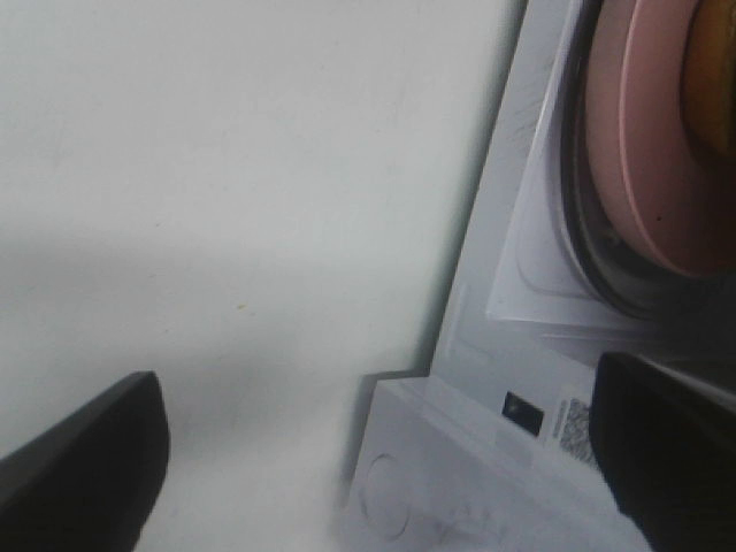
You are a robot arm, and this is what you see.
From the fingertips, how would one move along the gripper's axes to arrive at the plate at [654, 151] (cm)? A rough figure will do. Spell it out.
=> sixteen centimetres to the right, one centimetre up, twenty-one centimetres forward
